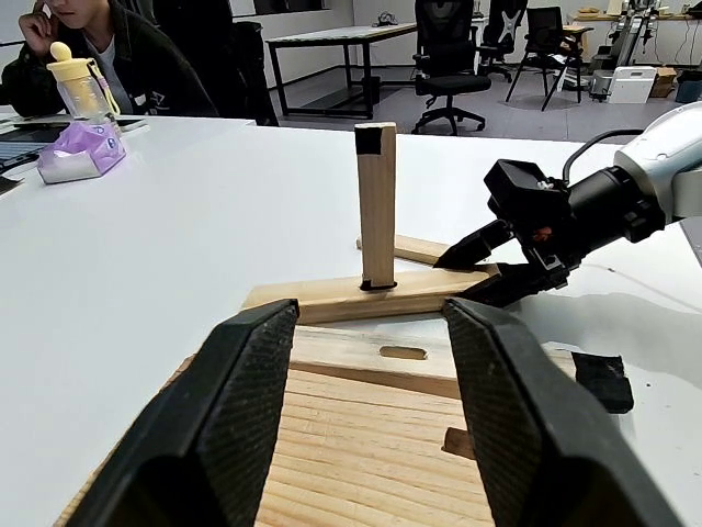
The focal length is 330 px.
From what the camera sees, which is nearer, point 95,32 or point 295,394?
point 295,394

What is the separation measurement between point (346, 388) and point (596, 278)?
0.249 m

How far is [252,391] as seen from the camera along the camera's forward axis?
6.8 centimetres

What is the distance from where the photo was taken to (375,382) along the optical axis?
20.8cm

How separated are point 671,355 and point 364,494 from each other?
23.3 cm

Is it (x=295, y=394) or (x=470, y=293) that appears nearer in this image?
(x=295, y=394)

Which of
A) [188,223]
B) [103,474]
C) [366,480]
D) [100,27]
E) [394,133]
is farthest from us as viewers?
[100,27]

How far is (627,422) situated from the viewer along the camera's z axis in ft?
0.641

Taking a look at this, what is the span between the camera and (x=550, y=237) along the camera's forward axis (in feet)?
0.716

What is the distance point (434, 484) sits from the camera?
0.513ft

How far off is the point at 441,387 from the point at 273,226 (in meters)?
0.284

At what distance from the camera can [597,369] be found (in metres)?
0.211

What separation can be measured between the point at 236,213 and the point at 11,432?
29.7 cm

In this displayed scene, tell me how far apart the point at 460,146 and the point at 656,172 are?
1.321 ft

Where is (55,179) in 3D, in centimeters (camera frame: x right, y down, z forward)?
(-50.0, -17.2, 54.0)

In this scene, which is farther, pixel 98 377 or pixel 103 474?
pixel 98 377

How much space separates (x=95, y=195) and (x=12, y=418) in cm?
39.9

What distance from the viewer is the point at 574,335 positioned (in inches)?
9.83

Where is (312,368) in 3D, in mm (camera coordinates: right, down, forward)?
(-32, 54, 214)

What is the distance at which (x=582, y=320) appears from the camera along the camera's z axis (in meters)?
0.261

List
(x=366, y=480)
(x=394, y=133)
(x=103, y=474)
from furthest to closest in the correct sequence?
1. (x=394, y=133)
2. (x=366, y=480)
3. (x=103, y=474)

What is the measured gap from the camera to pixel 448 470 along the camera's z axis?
161mm

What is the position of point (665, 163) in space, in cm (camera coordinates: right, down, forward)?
(18.0, -7.2, 19.5)
